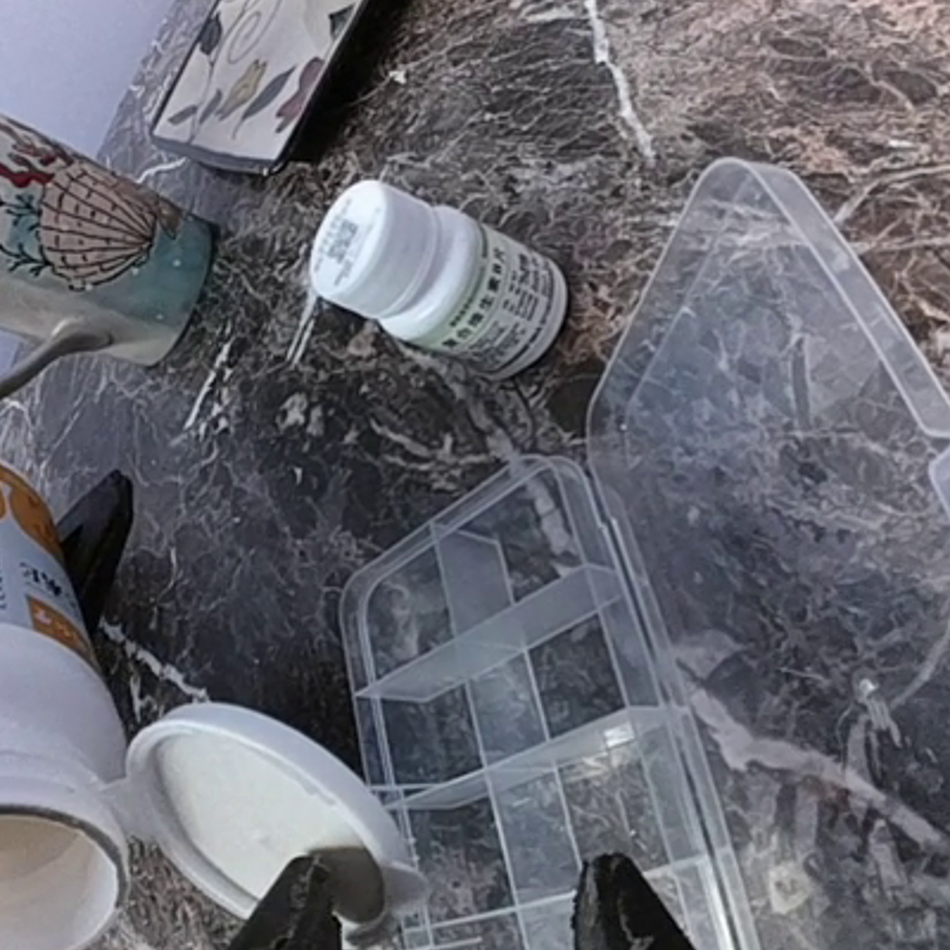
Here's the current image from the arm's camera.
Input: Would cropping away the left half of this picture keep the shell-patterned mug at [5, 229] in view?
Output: no
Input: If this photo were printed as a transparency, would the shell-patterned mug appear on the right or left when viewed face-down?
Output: right
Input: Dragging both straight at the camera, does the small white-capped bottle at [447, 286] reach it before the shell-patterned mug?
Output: yes
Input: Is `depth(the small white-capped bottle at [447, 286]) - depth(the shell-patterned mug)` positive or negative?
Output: negative
